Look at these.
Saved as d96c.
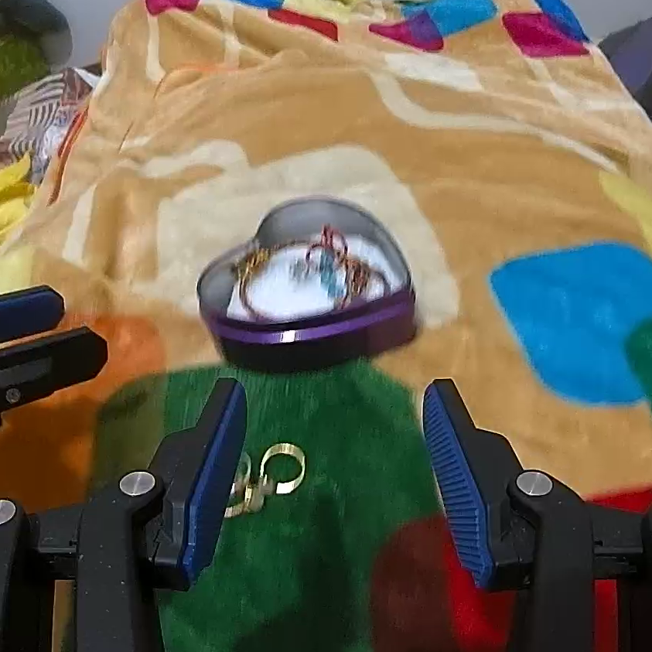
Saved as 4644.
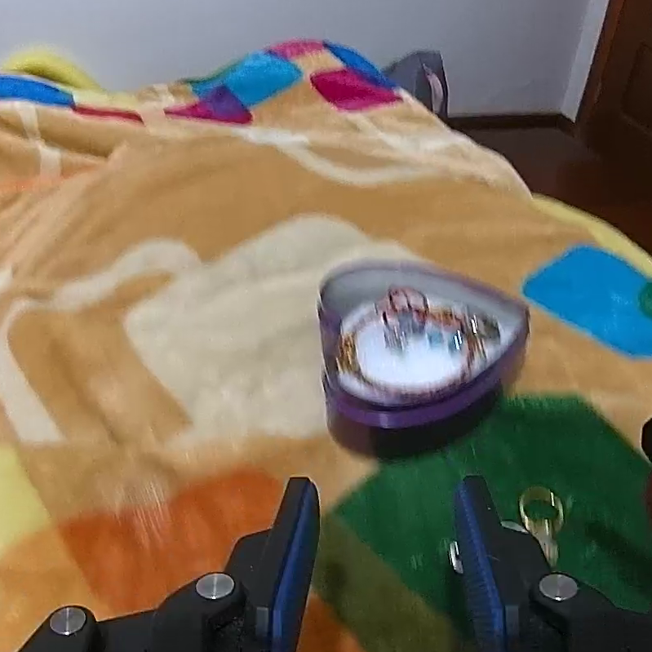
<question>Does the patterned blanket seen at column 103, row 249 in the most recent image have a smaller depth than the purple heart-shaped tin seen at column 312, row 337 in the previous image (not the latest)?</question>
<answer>No</answer>
